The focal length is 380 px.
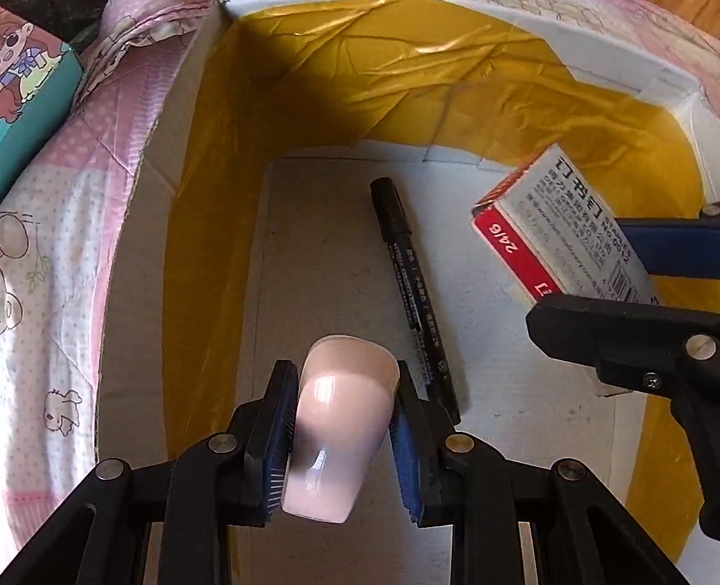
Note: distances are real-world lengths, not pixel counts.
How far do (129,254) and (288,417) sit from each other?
63mm

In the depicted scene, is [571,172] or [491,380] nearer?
[571,172]

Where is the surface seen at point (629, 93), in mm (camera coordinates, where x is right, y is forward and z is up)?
(135, 131, 95)

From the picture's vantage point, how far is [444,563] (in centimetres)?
16.9

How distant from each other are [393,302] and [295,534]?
136mm

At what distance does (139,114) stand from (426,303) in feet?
0.757

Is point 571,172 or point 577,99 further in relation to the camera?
point 577,99

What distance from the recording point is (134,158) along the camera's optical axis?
0.209m

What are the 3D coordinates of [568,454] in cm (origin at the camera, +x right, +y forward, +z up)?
(12.4, 18.5, -9.7)

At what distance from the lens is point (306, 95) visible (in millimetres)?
152

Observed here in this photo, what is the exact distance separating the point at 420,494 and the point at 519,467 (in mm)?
25

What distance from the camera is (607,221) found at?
94 millimetres

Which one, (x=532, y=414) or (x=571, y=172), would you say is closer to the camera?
(x=571, y=172)

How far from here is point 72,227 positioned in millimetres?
190

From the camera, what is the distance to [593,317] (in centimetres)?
7.6

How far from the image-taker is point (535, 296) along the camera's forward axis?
3.69 inches

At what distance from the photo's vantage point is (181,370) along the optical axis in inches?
4.94
